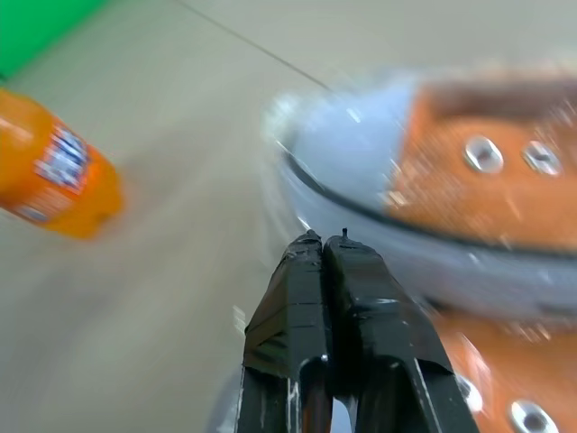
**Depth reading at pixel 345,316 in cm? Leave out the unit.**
6.3

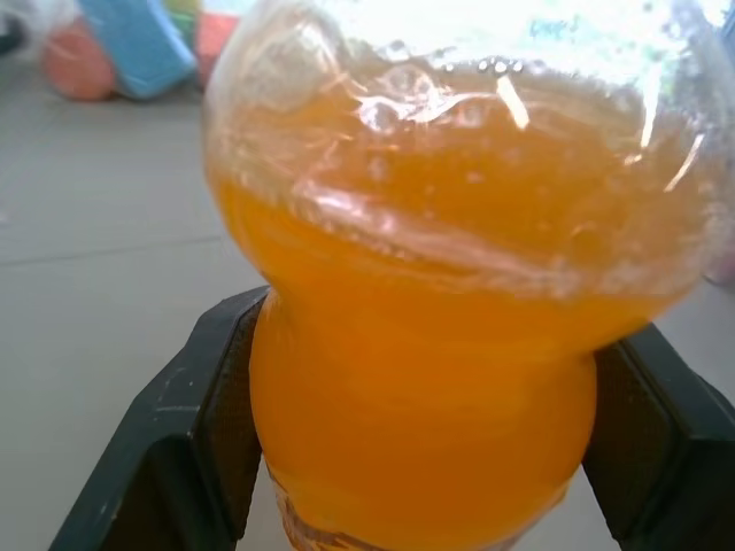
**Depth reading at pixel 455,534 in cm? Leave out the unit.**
6.3

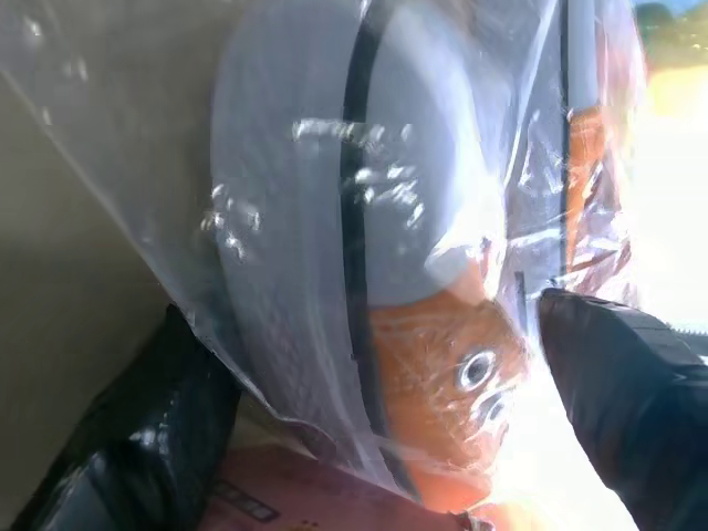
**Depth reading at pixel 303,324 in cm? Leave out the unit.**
6.8

